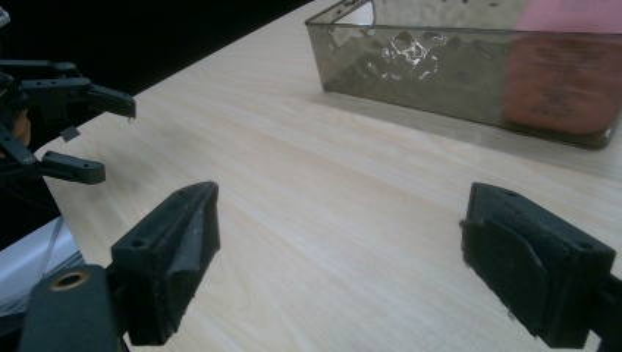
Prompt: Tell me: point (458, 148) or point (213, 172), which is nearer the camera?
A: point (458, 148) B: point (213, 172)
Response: A

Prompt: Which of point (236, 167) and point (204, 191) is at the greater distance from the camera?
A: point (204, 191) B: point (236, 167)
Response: B

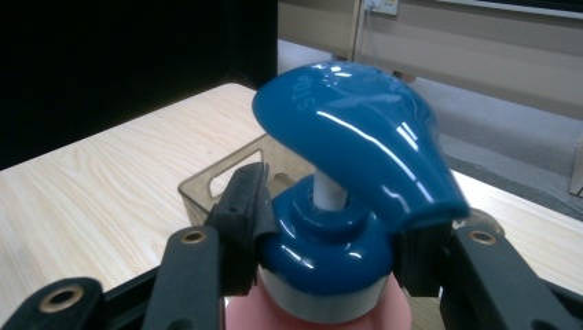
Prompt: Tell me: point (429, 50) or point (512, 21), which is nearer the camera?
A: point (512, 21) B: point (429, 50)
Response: A

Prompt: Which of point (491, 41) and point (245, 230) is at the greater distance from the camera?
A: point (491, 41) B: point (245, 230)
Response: A

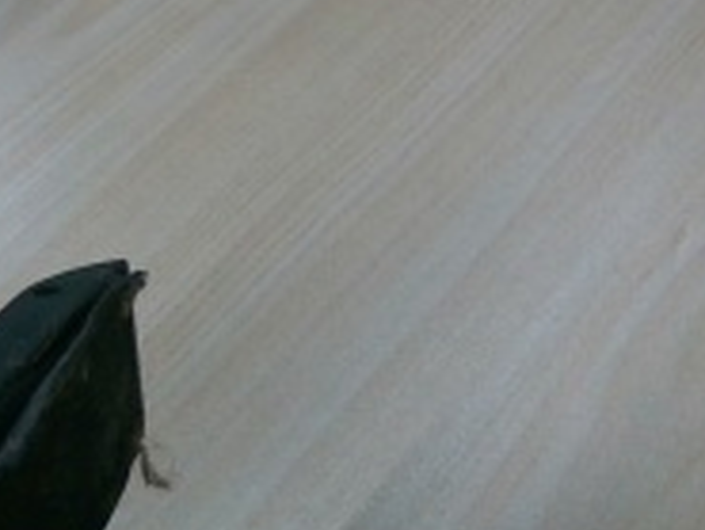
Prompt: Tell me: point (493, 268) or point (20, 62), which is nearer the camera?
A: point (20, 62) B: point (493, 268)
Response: B

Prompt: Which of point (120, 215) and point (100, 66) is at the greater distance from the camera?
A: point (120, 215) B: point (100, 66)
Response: B

